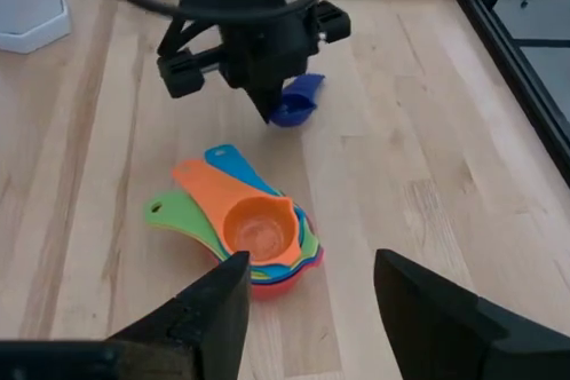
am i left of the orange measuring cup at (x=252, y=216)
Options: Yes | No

No

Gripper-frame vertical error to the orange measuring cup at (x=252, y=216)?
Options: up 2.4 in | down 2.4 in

down 2.4 in

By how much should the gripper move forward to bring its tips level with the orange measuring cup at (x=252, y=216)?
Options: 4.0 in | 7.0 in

7.0 in

